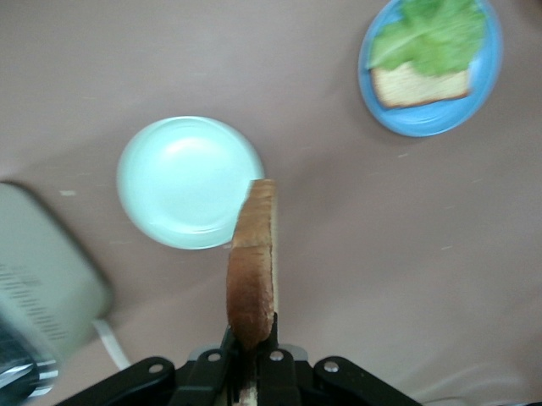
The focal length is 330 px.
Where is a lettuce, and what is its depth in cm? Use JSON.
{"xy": [437, 35], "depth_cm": 44.1}
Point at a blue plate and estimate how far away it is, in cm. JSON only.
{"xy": [434, 118], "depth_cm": 48.7}
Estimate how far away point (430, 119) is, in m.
0.486
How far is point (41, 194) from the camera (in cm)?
47.9
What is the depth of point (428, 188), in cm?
53.4
